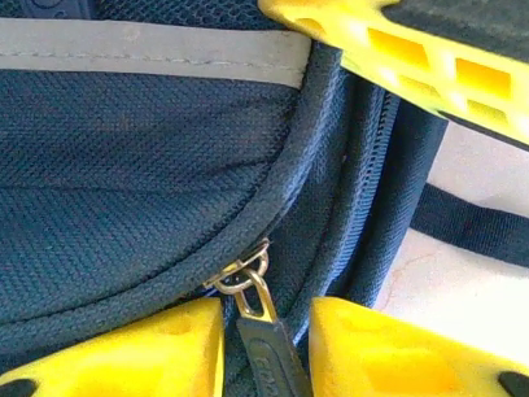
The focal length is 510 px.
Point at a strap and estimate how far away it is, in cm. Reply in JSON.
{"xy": [508, 238], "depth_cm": 25.4}
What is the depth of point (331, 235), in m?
0.103
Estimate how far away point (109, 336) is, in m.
0.076
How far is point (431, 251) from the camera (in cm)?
24.7
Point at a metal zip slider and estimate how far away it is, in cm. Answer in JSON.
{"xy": [284, 387], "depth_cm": 8.7}
